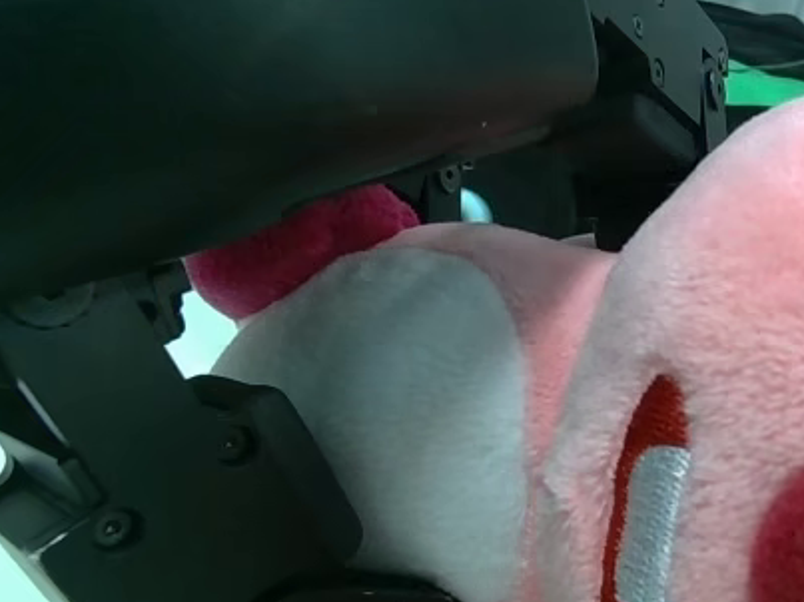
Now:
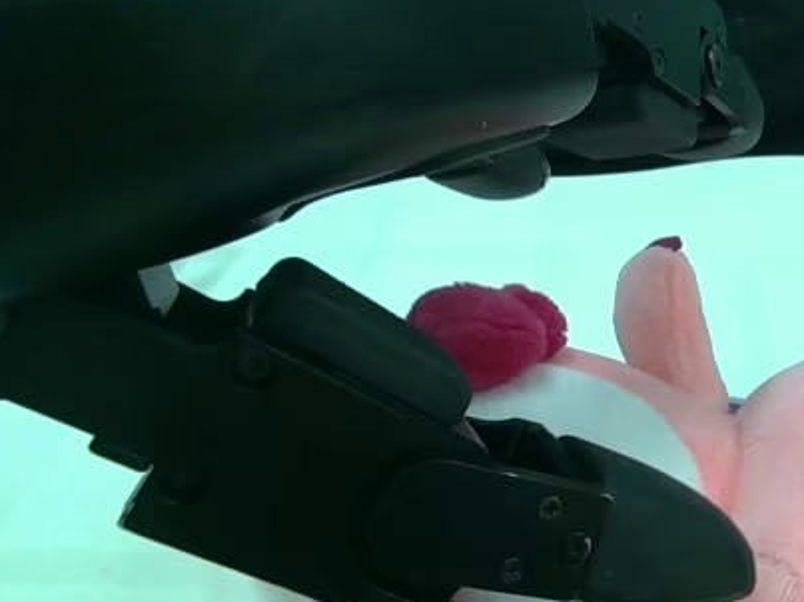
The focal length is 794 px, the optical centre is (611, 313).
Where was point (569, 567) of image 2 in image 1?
on the gripper
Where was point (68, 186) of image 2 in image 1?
on the gripper
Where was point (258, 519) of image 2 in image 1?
on the gripper
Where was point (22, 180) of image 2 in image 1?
on the gripper
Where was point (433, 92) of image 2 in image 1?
on the gripper
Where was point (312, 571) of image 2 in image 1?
on the gripper
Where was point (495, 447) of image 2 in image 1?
on the gripper
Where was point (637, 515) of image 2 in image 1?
on the gripper
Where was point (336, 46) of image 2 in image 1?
on the gripper
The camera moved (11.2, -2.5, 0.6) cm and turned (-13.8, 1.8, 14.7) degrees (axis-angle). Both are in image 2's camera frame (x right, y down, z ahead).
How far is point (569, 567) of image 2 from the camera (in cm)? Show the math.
Match in image 1: it moves with the camera, so can't triangulate
Depth by eye ≈ 9.9 cm
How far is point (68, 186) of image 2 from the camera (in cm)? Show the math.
Match in image 1: it moves with the camera, so can't triangulate
Depth by eye ≈ 5.5 cm
